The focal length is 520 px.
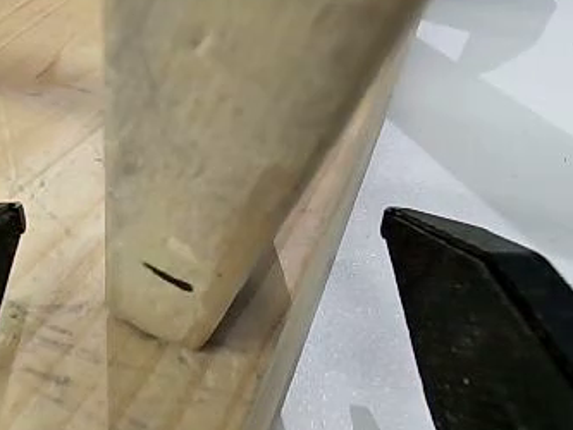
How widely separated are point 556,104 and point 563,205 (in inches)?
1.91

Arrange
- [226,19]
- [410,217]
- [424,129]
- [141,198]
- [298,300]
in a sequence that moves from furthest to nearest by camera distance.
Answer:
[424,129], [298,300], [410,217], [141,198], [226,19]

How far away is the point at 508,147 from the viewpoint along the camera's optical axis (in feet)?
0.576

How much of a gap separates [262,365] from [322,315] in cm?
2.8

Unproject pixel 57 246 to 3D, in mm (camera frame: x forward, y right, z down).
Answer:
(114, -52, 7)

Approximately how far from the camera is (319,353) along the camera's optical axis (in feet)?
0.405

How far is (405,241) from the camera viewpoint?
91 mm

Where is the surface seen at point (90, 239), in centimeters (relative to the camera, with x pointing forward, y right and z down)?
(11.6, -4.5, 0.6)

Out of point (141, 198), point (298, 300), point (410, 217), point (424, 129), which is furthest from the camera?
point (424, 129)

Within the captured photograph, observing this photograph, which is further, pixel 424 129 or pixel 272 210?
pixel 424 129

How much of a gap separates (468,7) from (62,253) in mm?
198

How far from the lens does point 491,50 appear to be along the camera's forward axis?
210mm

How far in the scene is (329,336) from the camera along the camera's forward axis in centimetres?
12.6

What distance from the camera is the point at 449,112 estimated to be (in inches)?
7.25

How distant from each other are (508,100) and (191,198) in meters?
0.158

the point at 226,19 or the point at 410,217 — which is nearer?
the point at 226,19

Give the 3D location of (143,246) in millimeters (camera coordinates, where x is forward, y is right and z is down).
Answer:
(79, -22, 5)

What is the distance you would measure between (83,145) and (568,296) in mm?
114

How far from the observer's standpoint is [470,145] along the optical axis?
0.174 m

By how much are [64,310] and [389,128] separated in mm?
118

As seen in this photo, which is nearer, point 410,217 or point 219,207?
point 219,207

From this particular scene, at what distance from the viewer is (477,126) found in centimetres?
18.1

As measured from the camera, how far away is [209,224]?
6.9 cm
